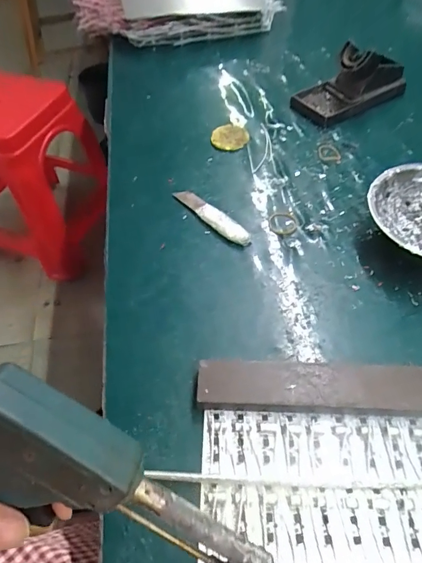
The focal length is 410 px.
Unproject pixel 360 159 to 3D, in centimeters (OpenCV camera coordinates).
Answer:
(17.3, -14.1, 47.7)

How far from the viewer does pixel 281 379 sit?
1.003 feet

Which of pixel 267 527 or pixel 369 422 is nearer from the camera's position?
pixel 267 527

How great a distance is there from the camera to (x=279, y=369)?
0.311 meters

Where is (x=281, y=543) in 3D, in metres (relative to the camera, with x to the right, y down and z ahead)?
(0.044, 0.163, 0.258)

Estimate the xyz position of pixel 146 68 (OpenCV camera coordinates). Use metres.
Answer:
(-0.089, -0.293, 0.567)

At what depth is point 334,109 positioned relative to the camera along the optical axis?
0.533 m

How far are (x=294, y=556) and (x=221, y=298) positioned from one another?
19.7 centimetres

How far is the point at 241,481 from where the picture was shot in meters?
0.274

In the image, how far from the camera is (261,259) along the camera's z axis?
39.4 cm

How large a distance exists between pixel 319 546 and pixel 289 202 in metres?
0.308

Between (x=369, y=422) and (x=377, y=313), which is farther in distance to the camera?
(x=377, y=313)

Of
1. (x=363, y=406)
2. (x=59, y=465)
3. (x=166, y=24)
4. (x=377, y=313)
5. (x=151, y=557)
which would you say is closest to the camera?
(x=59, y=465)

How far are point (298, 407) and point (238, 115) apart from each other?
0.395m

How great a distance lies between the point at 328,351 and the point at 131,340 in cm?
16.5

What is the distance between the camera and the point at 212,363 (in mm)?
318

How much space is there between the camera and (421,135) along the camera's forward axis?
0.499 m

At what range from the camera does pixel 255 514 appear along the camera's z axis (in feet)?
0.874

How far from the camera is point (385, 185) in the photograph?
40.4 cm

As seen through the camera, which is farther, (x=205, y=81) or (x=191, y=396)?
(x=205, y=81)

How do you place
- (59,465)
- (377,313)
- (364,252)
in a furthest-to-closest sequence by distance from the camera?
(364,252), (377,313), (59,465)

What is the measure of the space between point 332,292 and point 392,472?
0.495ft

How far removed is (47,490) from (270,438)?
16.0 cm
